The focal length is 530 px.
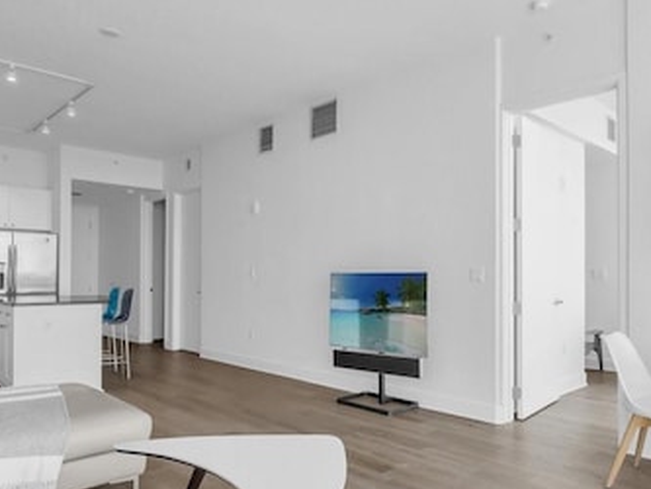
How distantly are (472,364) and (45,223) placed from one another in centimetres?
665

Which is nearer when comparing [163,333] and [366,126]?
[366,126]

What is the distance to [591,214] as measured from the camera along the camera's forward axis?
672cm

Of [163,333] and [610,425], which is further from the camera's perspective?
[163,333]

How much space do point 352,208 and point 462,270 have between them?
1.42 metres

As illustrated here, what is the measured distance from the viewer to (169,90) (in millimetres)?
5718

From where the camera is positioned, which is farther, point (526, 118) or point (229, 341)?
point (229, 341)

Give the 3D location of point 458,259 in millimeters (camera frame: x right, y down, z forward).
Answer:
(1104, 126, 4250)

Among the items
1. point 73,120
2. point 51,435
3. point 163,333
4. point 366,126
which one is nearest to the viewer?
point 51,435

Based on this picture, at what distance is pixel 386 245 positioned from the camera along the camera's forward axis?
4869 millimetres

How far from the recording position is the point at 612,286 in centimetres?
635

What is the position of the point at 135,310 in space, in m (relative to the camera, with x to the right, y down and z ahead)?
(-3.10, 1.15, 9.55)

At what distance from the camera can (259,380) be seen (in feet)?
19.0

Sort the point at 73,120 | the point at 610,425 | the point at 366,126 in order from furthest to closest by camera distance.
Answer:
the point at 73,120 > the point at 366,126 > the point at 610,425

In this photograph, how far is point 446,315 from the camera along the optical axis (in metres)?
4.32

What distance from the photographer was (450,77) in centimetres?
443

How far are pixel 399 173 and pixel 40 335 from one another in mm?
3676

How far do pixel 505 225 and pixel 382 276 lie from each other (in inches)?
45.0

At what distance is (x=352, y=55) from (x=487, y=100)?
3.99 ft

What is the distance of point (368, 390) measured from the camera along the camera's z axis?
4.96 m

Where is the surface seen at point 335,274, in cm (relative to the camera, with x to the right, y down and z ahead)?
(12, 29, 497)

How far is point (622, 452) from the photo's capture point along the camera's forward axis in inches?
103

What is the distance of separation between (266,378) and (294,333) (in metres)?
0.58
